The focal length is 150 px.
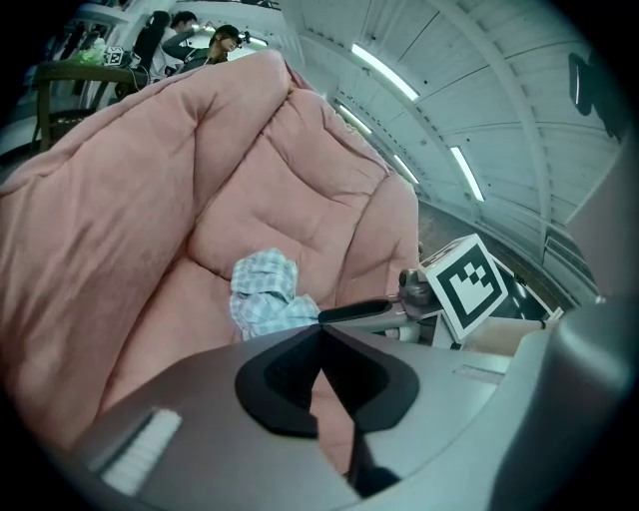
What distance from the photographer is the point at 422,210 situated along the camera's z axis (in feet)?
15.075

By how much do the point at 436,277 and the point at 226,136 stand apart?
34.1 centimetres

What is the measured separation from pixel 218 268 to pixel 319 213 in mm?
268

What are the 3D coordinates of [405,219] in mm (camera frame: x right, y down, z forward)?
(256, -106, 407)

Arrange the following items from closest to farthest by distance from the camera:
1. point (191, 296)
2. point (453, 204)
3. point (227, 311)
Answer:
point (191, 296) < point (227, 311) < point (453, 204)

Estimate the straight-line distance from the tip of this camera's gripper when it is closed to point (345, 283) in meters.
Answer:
0.308

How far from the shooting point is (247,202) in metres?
0.278

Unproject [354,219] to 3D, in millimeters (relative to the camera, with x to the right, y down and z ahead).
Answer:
(102, -104, 427)

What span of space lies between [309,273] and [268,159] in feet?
0.925

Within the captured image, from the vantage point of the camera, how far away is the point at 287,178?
329 mm

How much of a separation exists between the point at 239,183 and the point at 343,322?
30.5 cm

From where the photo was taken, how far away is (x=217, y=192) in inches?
9.57

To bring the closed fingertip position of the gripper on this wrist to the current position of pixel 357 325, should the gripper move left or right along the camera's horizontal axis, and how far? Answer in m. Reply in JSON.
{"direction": "right", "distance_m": 0.026}

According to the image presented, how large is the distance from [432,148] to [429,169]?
0.910m

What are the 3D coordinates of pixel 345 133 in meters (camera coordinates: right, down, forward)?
(0.069, -0.322, 0.333)

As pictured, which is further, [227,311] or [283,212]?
[283,212]

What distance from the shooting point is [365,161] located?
1.248 feet

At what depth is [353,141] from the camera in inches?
13.72

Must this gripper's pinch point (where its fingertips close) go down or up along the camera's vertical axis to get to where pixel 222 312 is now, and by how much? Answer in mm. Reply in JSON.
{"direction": "down", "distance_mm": 44}

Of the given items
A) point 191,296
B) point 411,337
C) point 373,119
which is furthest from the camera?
point 373,119

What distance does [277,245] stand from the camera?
33.5cm

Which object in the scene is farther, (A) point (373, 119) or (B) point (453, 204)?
(B) point (453, 204)

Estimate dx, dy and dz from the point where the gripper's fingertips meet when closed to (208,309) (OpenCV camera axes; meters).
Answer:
(-0.183, 0.034, 0.087)

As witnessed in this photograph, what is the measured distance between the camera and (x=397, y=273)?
355 millimetres

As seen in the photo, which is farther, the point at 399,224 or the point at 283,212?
the point at 399,224

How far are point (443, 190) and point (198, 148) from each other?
541.0cm

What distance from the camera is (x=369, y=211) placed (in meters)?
0.439
